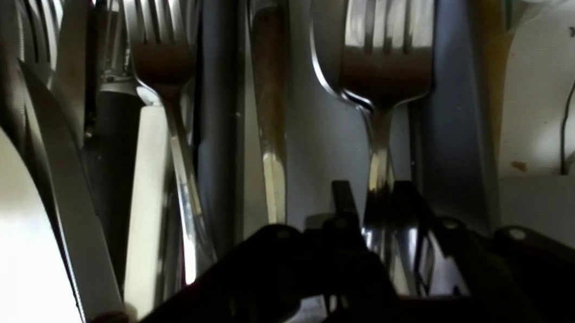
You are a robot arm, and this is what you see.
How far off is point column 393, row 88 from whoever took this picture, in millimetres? 180
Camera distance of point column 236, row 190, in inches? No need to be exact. 8
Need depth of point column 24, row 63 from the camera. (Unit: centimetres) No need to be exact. 18
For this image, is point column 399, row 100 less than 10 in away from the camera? Yes
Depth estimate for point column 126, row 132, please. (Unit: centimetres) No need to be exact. 19
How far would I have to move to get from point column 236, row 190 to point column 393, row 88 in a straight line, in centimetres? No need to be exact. 9
